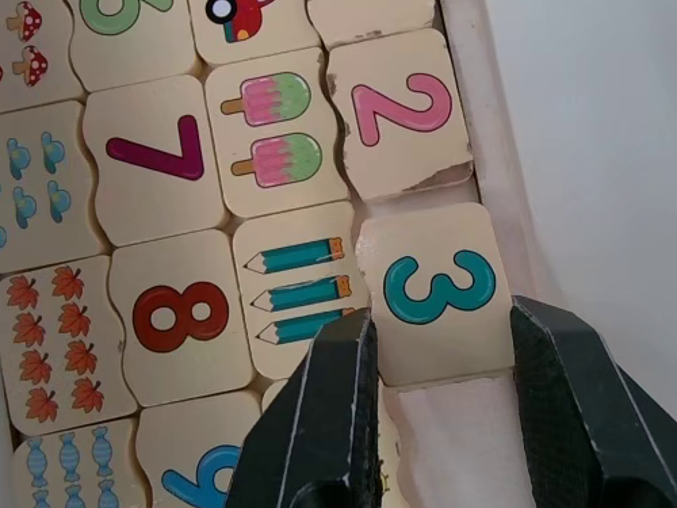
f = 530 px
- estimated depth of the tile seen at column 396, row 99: 116 mm
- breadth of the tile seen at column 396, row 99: 26 mm
